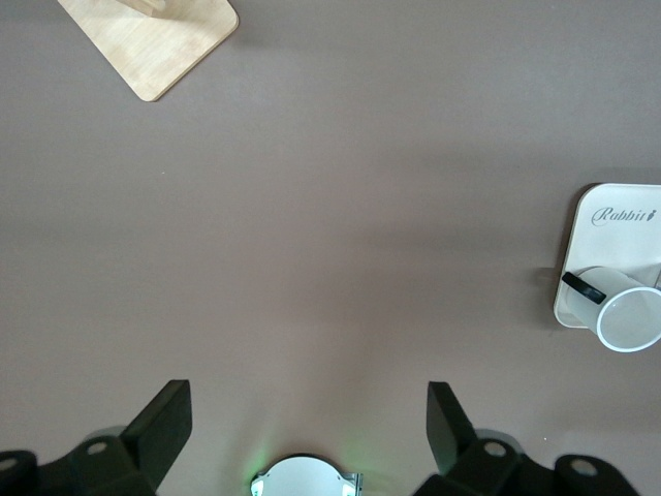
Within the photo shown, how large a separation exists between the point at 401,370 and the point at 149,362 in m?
0.408

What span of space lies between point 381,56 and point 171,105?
276 mm

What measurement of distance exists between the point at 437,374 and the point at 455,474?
59.5 centimetres

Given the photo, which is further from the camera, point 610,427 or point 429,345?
point 610,427

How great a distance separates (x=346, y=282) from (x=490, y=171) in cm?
25.4

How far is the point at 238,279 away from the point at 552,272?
0.467m

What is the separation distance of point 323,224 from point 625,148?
419 mm

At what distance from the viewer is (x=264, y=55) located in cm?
49.6

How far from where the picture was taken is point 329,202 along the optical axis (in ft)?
1.829

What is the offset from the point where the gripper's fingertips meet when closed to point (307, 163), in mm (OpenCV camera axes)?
(-25, -182, 376)

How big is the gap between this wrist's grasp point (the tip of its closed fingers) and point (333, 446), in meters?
0.605

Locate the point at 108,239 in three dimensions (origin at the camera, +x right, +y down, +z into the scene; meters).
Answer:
(-0.325, -0.019, 0.575)

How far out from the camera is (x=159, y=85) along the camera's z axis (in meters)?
0.500

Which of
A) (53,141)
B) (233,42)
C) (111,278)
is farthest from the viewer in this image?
(111,278)

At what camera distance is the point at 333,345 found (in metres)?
0.633

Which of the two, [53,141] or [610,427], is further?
[610,427]

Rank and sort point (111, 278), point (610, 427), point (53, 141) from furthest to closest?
1. point (610, 427)
2. point (111, 278)
3. point (53, 141)

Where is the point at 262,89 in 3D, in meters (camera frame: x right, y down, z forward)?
(-0.091, -0.208, 0.509)

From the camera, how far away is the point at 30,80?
1.663 ft

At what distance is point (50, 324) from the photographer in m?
0.621

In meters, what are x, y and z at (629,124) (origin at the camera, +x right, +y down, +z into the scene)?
(0.389, -0.168, 0.522)

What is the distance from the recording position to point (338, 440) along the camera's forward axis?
69.6cm

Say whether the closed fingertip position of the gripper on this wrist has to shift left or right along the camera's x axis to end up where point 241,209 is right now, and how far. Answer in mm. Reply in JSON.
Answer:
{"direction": "left", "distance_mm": 119}

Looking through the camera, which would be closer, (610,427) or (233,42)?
(233,42)

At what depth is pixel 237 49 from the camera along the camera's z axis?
0.494m

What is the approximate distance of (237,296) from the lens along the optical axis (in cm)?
60.5

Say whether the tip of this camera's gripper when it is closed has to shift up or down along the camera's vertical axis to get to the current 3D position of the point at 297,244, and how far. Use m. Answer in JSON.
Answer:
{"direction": "up", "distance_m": 0.074}
